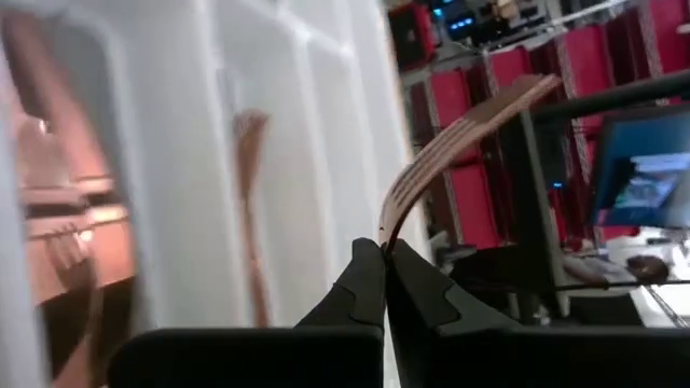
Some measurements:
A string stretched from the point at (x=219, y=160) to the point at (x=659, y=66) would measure 1891 mm.
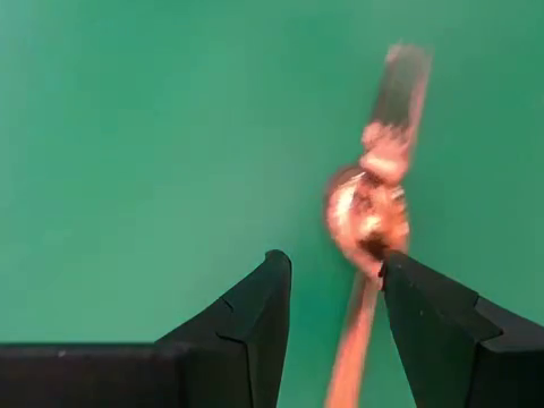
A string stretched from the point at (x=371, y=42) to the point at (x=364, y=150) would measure 61 mm.
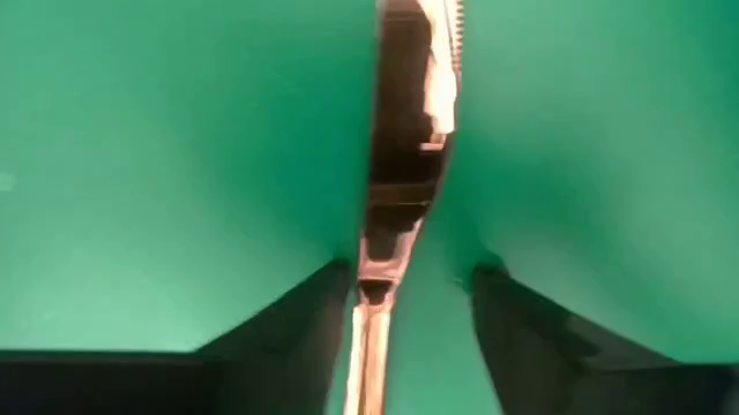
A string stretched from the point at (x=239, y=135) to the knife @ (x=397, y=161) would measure 39 mm.
